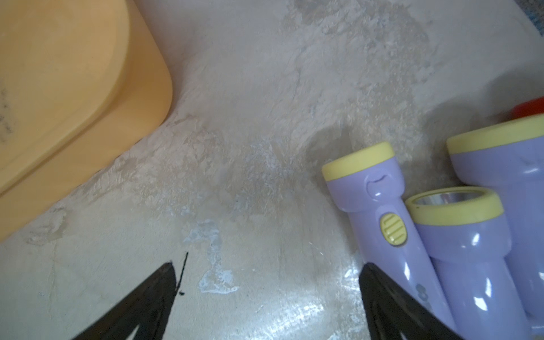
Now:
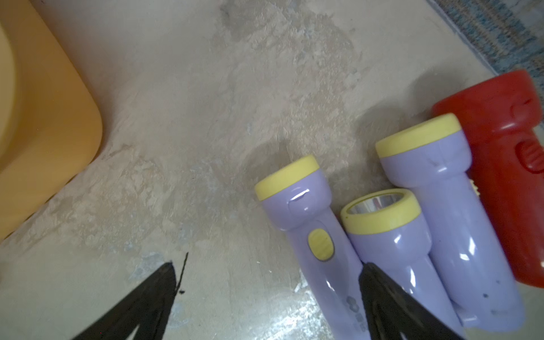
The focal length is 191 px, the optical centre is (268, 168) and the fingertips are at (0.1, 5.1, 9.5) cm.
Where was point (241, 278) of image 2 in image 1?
[292, 256]
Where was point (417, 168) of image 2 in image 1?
[502, 166]
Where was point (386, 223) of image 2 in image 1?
[466, 216]
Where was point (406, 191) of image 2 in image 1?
[486, 189]
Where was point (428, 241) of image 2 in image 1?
[508, 243]
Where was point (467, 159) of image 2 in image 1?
out of view
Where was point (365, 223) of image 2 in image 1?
[440, 215]
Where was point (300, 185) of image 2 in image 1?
[377, 168]
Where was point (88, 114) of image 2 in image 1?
[162, 81]
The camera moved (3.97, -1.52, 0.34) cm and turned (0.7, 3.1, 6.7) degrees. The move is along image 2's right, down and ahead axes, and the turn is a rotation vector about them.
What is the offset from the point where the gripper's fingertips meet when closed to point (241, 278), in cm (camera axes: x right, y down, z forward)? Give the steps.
Same point in image 1: (292, 256)
Lens distortion: small
With the camera's turn undone = (292, 256) rotated by (-0.7, -3.1, -6.7) degrees = (292, 255)
Shift in x = 292 - 241 = 51 px
Pixels from centre = 292 - 268 = 24 px
Depth = (focal length * move right - pixels from centre * move ahead) / shift = (191 * 3.97 - 24 * 0.34) / 51 = (758.27 - 8.16) / 51 = 750.11 / 51 = 14.7 cm
Right of the camera ~ -2.1 cm
Down from the camera ~ 7.9 cm
Offset = (right, down, depth) - fingertips = (-2.1, 7.9, 14.7) - (0.1, 5.1, 9.5) = (-2.2, 2.8, 5.2) cm
Between the fingers? no
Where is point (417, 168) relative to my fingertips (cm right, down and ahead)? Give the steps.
Same point in image 1: (502, 166)
Lens distortion: small
With the camera's turn undone = (502, 166) rotated by (-0.7, -3.1, -6.7) degrees = (476, 143)
Shift in x = 476 - 417 = 59 px
Pixels from centre = 476 - 268 = 208 px
Depth = (focal length * move right - pixels from centre * move ahead) / shift = (191 * 3.97 - 208 * 0.34) / 59 = (758.27 - 70.72) / 59 = 687.55 / 59 = 11.7 cm
Right of the camera = (x - centre x) * depth / focal length = (417 - 268) * 11.7 / 191 = 9.1 cm
Down from the camera = (y - centre y) * depth / focal length = (168 - 168) * 11.7 / 191 = 0.0 cm
Offset = (right, down, depth) - fingertips = (9.1, 0.0, 11.7) - (0.1, 5.1, 9.5) = (9.0, -5.1, 2.2) cm
Between the fingers? no
